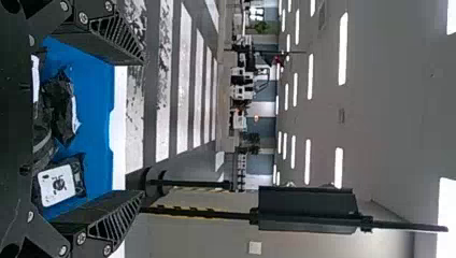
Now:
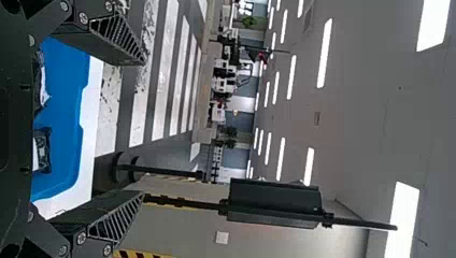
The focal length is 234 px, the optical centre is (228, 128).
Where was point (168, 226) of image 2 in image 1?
[200, 238]
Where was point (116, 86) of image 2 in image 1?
[139, 104]
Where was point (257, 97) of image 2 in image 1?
[277, 100]
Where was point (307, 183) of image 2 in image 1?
[338, 185]
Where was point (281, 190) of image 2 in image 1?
[312, 195]
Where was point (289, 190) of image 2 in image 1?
[321, 195]
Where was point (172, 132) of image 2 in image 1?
[196, 144]
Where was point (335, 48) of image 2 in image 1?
[353, 43]
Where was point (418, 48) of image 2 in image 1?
[449, 31]
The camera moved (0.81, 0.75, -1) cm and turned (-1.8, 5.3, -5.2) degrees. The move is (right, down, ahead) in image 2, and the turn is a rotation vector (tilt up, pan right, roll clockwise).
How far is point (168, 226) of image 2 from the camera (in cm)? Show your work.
Same point in image 1: (200, 238)
Lens distortion: small
Without the rotation = (200, 238) rotated by (1.8, -5.3, 5.2) degrees = (169, 227)
Disparity in x = 169 - 168 = 1 px, too small to triangulate
Estimated depth ≈ 247.3 cm
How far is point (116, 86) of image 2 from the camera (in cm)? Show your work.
Same point in image 1: (139, 104)
Lens distortion: small
Without the rotation = (139, 104) rotated by (1.8, -5.3, 5.2) degrees = (116, 86)
Disparity in x = 116 - 116 = 0 px, too small to triangulate
Estimated depth ≈ 218.2 cm
